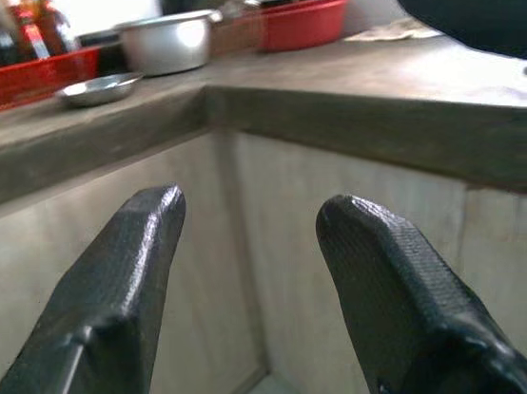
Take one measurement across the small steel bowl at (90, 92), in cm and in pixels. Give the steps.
Real size: about 13.9 cm
Edges: (61, 99), (135, 83)
Apparent size = sqrt((135 - 61)^2 + (99 - 83)^2) = 76 px
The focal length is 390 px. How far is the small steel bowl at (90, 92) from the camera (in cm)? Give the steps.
Distance from the camera = focal length * real size / apparent size = 390 * 13.9 / 76 = 71.3 cm
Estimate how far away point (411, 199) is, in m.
0.486
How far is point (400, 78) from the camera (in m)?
0.509
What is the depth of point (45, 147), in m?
0.556
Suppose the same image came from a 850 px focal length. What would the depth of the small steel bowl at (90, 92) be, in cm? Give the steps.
Distance from the camera = focal length * real size / apparent size = 850 * 13.9 / 76 = 155.5 cm
